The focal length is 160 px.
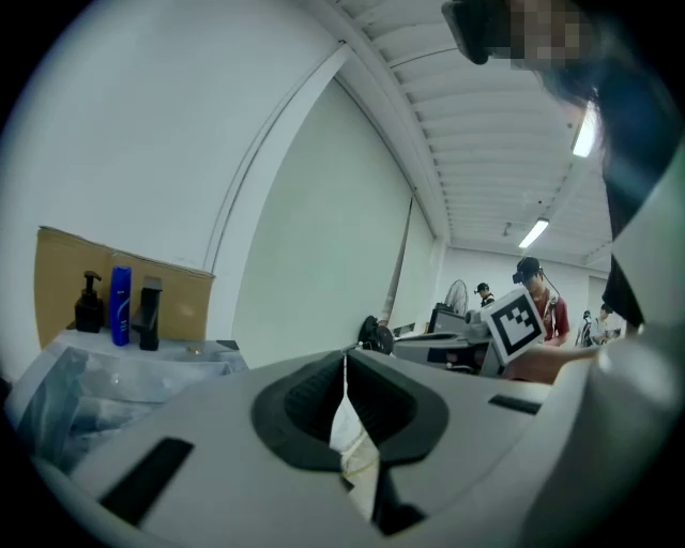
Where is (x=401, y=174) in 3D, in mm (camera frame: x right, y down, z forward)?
(687, -1132, 1649)

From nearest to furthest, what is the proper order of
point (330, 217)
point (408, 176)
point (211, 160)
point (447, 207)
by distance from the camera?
1. point (211, 160)
2. point (330, 217)
3. point (408, 176)
4. point (447, 207)

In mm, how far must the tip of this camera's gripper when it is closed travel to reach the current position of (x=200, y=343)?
514

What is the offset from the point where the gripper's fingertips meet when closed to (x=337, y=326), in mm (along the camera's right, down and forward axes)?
(-47, 364, 1071)

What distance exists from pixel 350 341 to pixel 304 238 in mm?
1002

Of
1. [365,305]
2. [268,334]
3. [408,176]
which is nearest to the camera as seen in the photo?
[268,334]

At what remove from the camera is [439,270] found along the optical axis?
298.3 centimetres

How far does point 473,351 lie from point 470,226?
3579 millimetres

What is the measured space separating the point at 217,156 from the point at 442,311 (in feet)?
4.637

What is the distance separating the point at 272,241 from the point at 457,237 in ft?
12.727

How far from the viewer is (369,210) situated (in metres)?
1.269

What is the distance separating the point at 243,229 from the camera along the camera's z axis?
456 millimetres

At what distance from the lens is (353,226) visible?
3.750ft

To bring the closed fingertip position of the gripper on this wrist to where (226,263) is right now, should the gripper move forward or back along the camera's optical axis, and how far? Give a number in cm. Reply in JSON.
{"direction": "forward", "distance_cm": 32.3}

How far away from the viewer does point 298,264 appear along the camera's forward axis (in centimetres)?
83.8

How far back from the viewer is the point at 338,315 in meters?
1.165

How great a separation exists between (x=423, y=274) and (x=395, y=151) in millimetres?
2090

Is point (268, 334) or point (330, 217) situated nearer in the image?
point (268, 334)

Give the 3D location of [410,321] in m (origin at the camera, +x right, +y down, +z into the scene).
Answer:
(1.198, 0.882, 2.666)

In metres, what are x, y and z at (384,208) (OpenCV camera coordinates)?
(0.399, -0.609, 1.448)

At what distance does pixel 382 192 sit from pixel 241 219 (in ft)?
4.261

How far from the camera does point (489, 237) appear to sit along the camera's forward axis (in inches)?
104.47

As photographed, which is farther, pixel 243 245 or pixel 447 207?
pixel 447 207

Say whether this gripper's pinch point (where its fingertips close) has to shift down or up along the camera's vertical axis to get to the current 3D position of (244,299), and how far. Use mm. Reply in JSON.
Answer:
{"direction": "down", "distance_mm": 66}

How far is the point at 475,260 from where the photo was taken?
3062 millimetres

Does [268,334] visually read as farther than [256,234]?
Yes

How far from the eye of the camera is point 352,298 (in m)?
1.270
